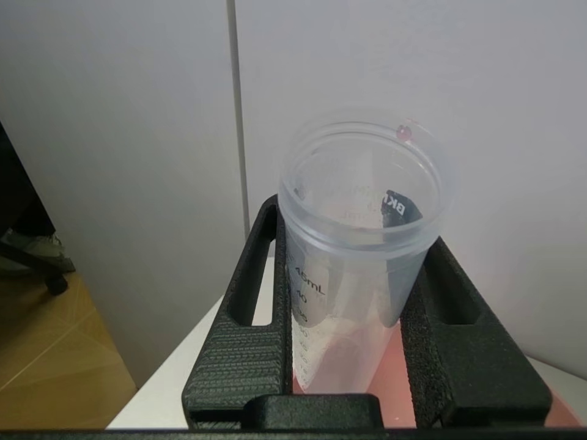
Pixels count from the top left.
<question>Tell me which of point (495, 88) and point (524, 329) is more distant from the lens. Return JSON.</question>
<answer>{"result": "point (524, 329)"}</answer>
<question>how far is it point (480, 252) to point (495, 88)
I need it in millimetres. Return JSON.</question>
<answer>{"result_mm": 109}</answer>
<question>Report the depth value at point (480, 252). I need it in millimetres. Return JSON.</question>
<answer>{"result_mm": 255}</answer>
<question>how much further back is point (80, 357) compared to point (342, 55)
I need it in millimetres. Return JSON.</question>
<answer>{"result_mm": 831}</answer>
